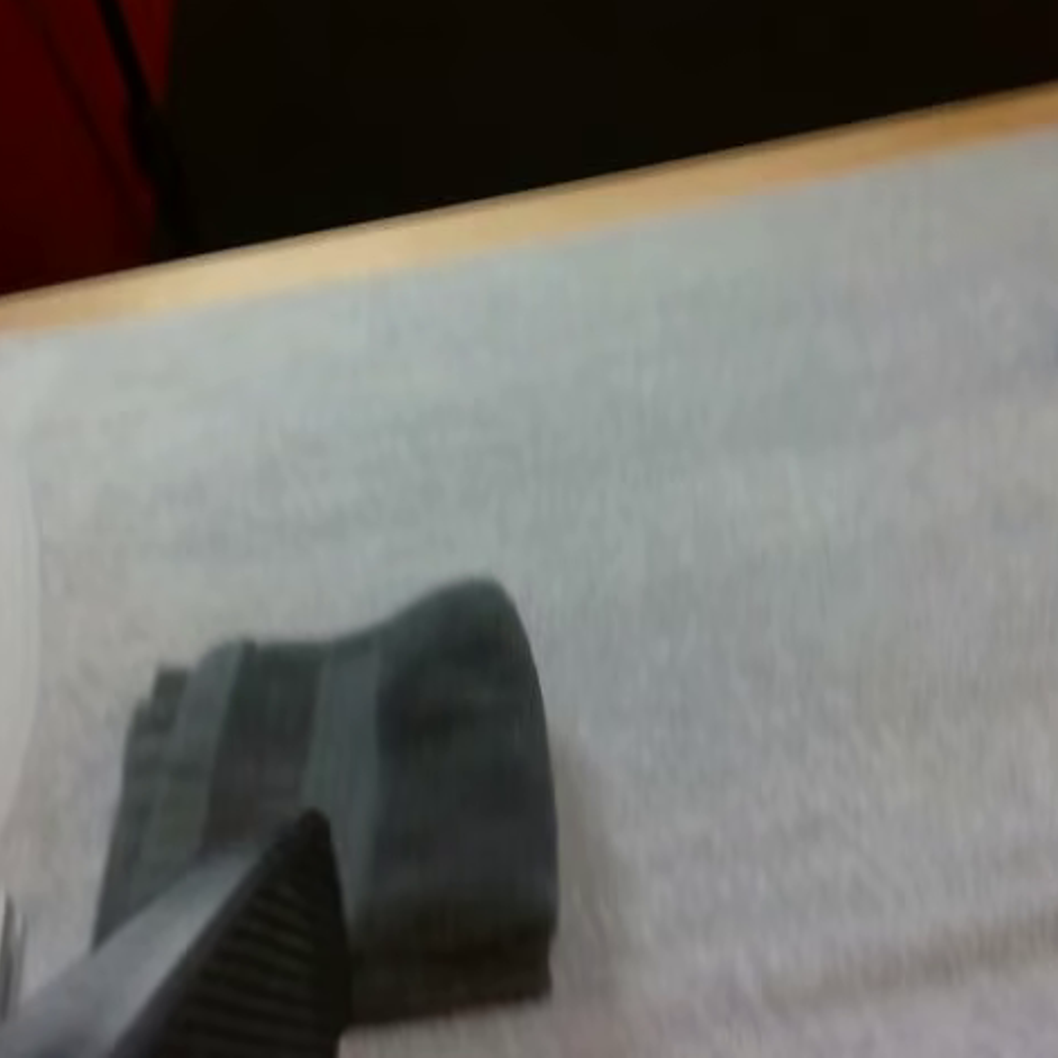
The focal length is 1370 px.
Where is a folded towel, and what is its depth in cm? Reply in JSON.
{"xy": [351, 814], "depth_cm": 44.5}
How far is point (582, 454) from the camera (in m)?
0.62
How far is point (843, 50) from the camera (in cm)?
127.7
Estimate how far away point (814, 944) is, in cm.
43.2
